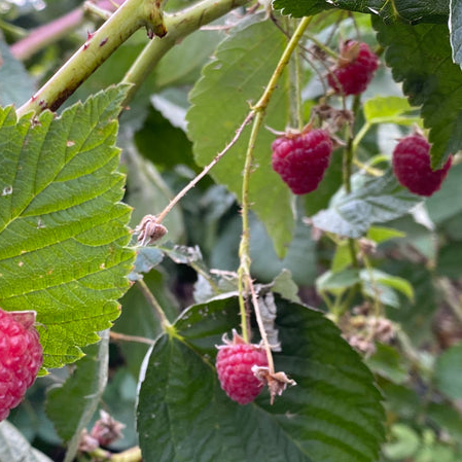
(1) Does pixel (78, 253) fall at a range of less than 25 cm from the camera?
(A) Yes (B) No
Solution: A
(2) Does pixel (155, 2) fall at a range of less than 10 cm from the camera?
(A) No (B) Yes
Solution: A
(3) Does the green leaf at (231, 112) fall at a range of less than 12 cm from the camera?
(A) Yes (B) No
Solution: B
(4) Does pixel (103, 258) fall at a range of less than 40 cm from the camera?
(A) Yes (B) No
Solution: A
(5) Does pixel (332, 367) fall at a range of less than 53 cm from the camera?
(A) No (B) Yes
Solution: B
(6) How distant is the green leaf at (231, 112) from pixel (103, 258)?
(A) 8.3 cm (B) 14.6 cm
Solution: A
